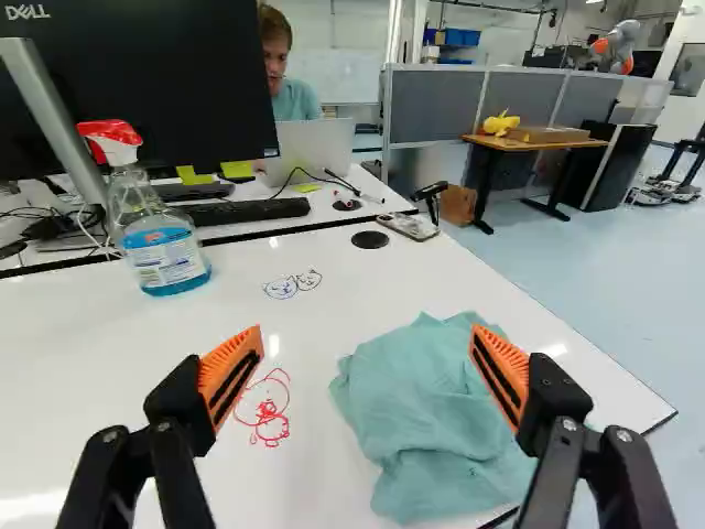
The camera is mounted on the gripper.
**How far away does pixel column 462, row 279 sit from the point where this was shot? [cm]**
49.3 cm

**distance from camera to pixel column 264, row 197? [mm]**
853 mm

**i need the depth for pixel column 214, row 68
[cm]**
55.2 cm

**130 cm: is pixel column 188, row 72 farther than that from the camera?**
no

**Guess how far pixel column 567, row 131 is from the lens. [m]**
2.188 m

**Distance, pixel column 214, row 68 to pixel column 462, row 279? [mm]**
676 mm

